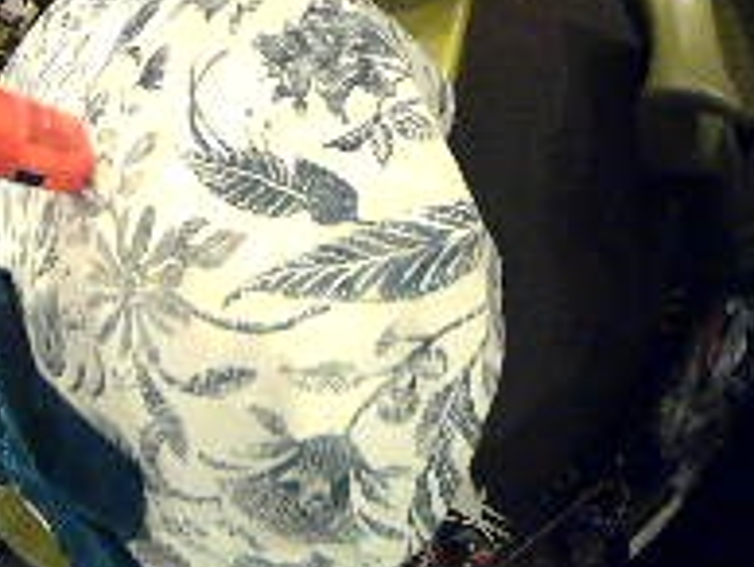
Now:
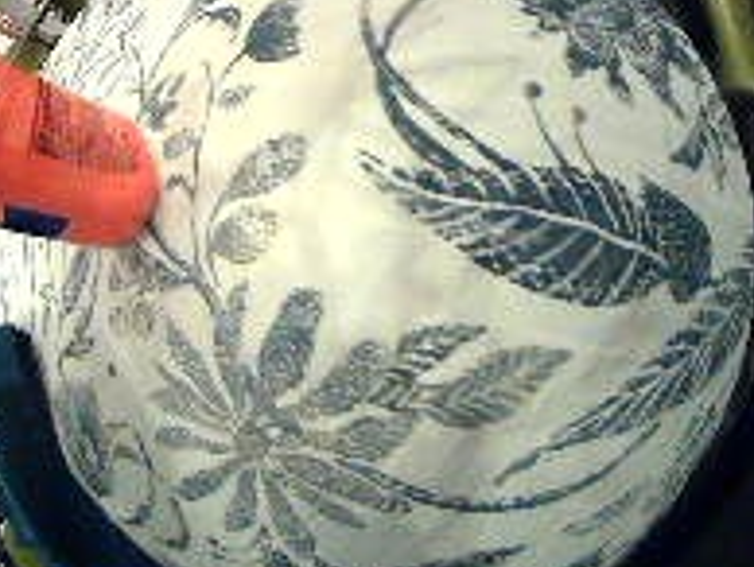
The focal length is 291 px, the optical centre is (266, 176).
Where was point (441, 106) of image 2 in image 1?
[208, 120]
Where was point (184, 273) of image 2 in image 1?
[104, 205]
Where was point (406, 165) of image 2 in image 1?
[190, 148]
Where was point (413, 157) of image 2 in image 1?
[193, 144]
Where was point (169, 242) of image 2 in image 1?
[98, 190]
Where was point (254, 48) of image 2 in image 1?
[144, 80]
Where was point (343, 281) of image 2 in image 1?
[163, 200]
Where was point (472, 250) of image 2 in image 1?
[208, 185]
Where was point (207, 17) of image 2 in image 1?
[125, 51]
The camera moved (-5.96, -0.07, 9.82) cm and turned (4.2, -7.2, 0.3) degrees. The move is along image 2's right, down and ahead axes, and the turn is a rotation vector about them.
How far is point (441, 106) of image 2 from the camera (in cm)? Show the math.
Match in image 1: (208, 120)
Lens distortion: too large to triangulate
Depth ≈ 7.1 cm
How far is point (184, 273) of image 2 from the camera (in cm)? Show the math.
Match in image 1: (104, 205)
Lens distortion: too large to triangulate
Depth ≈ 10.4 cm
